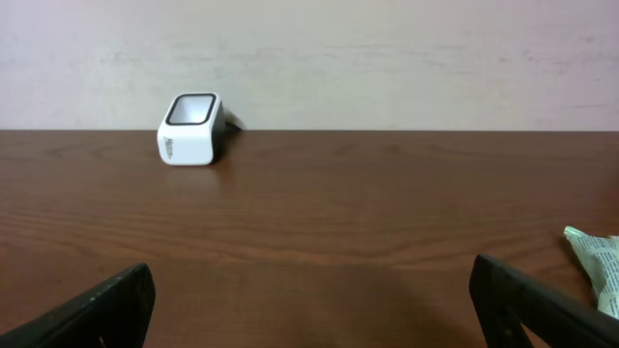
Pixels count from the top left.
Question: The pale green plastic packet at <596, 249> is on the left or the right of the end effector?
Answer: right

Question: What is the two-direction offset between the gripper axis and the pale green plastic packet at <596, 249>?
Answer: right: 26.9 cm and down: 11.5 cm

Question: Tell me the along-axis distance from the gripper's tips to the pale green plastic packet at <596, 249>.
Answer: roughly 16.4 cm

